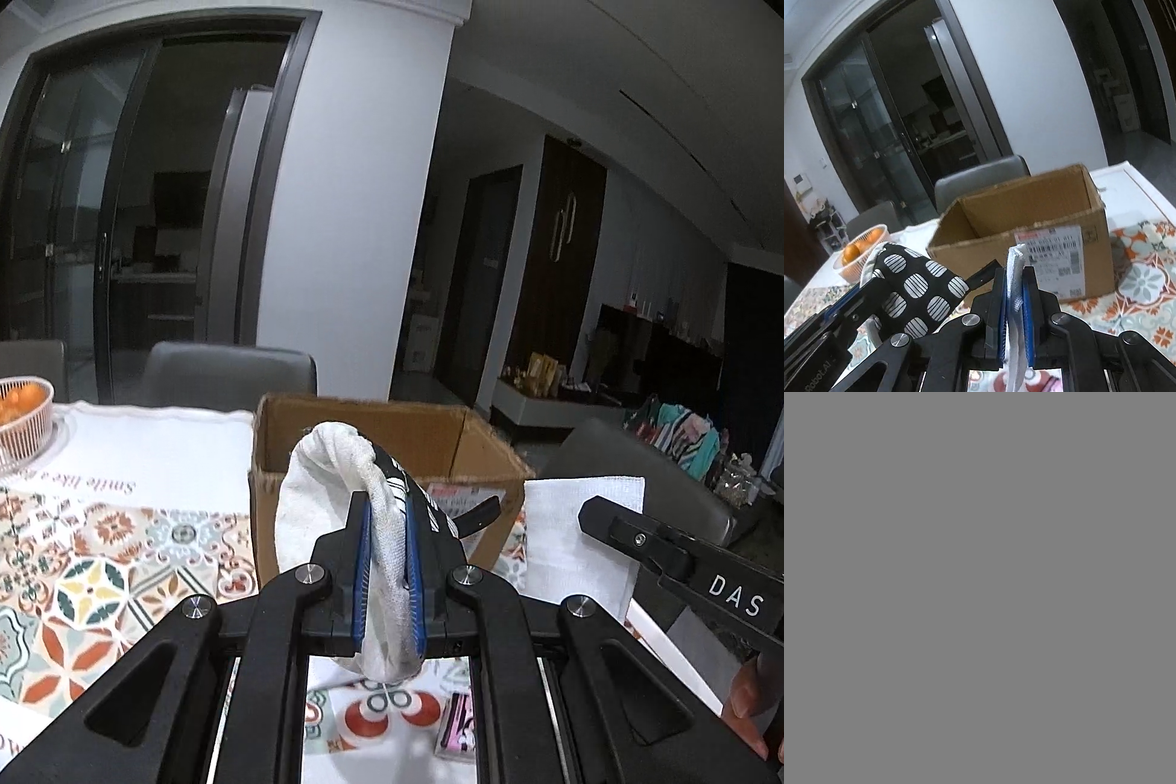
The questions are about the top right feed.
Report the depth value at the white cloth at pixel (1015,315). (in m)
Its depth is about 0.097 m.
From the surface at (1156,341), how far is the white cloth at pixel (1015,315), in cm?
My estimate is 23.4 cm.
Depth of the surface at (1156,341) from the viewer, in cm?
I'd say 17.3 cm.
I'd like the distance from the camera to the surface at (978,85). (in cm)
Looks like 137.5 cm.
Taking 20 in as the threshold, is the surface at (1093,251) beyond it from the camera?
No
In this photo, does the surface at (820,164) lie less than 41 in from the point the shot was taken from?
No
